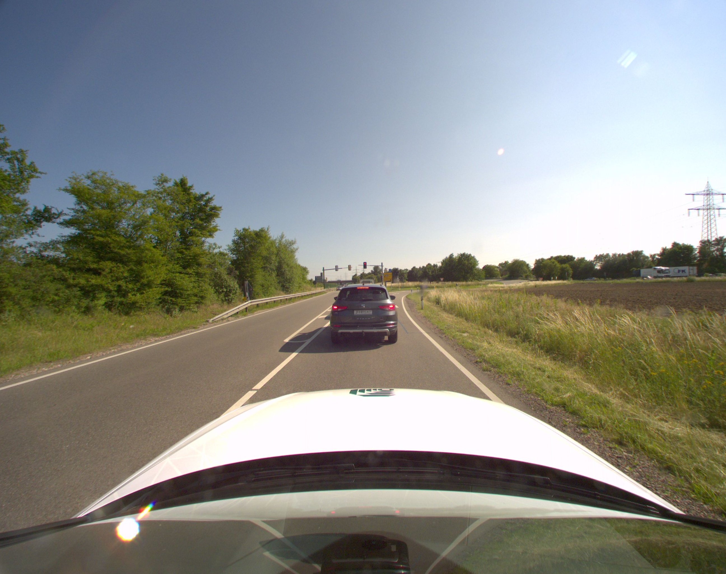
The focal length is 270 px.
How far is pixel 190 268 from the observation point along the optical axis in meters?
15.5

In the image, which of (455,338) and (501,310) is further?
(501,310)

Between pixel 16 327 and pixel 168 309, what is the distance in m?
6.26

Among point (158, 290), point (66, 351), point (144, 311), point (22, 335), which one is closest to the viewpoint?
point (66, 351)

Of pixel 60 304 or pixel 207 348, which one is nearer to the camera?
pixel 207 348

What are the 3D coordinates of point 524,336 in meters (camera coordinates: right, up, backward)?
(4.52, -1.47, -7.85)

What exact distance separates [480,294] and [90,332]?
17965 mm

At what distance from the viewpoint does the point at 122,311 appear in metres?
11.2

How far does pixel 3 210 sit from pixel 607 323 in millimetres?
18125

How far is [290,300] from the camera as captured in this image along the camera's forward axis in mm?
28066

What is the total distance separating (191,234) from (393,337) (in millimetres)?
14885

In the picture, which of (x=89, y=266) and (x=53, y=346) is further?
(x=89, y=266)

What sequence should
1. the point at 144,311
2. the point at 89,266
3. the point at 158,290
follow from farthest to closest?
the point at 158,290
the point at 144,311
the point at 89,266

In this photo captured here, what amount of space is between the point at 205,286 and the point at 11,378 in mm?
11442

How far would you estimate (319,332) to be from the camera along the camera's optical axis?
29.8 feet

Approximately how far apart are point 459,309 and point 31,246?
60.4 ft

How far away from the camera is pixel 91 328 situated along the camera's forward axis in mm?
9144

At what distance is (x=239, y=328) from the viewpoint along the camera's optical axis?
10.4 m

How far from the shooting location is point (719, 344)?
14.5 ft

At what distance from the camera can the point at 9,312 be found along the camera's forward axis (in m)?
7.76

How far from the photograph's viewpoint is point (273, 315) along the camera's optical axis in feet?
48.8

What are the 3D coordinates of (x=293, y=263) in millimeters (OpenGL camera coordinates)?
(-10961, 3258, -40155)

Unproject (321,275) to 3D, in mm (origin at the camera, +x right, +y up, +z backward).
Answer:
(-10475, 2099, -61428)
